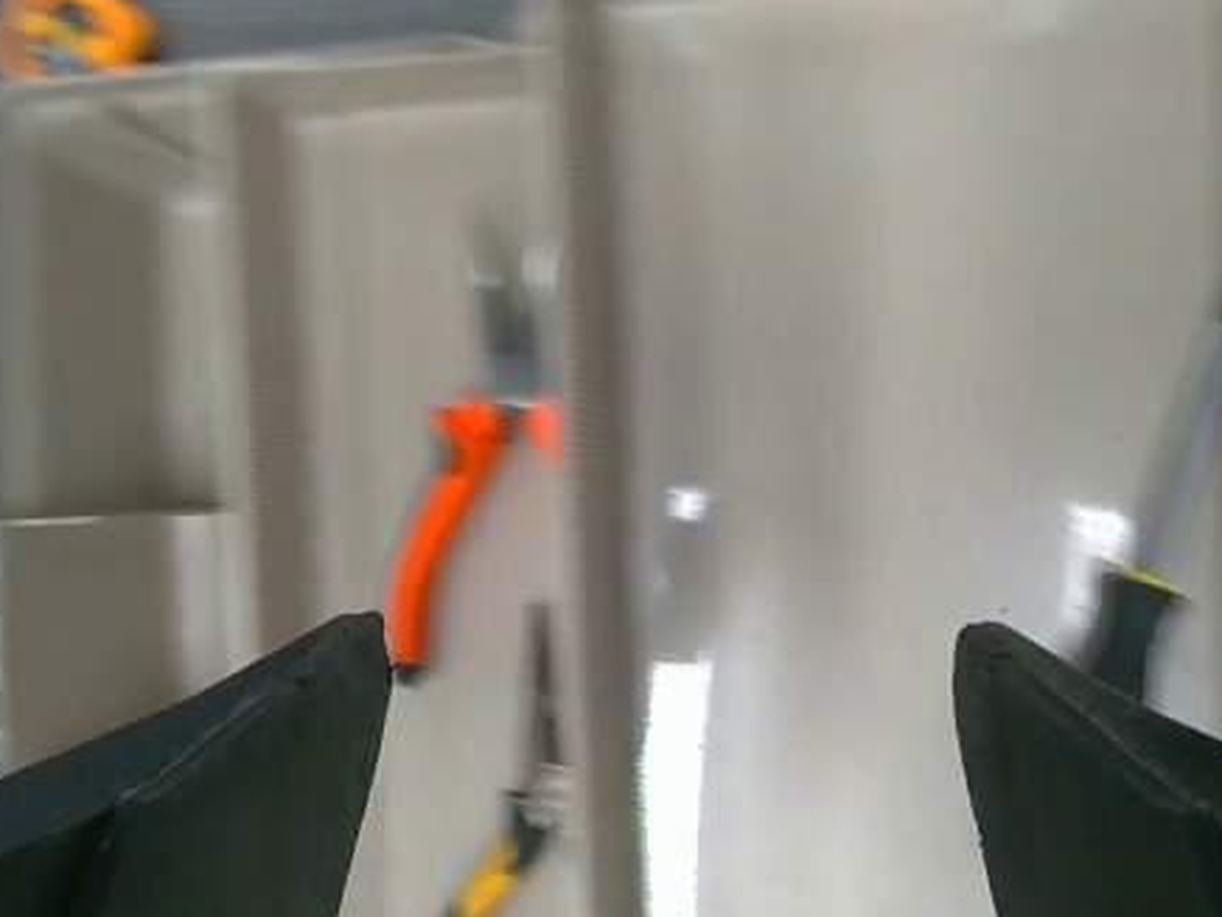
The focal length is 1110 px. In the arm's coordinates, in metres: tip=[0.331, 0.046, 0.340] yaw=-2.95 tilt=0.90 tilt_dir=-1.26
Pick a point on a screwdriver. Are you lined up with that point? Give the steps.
Screwdriver: pixel (1136, 598)
Where the gripper would land, going straight down: (753, 586)
Offset right in the picture ≈ 0.092 m
Offset up in the picture ≈ -0.002 m
Picture right, in the arm's axes = (cos(yaw), sin(yaw)) = (cos(-2.95), sin(-2.95)) = (-0.982, -0.190)
Picture up, in the arm's axes = (-sin(yaw), cos(yaw)) = (0.190, -0.982)
Move = offset right × picture right + offset up × picture up = 0.092 × (-0.982, -0.190) + (-0.002) × (0.190, -0.982) = (-0.091, -0.016) m
New position = tip + move = (0.331, 0.046) + (-0.091, -0.016) = (0.240, 0.030) m
Distance to move = √((-0.091)² + (-0.016)²) = 0.092 m
Lined up (within 0.02 m)? 0.092 ≥ 0.02, so no
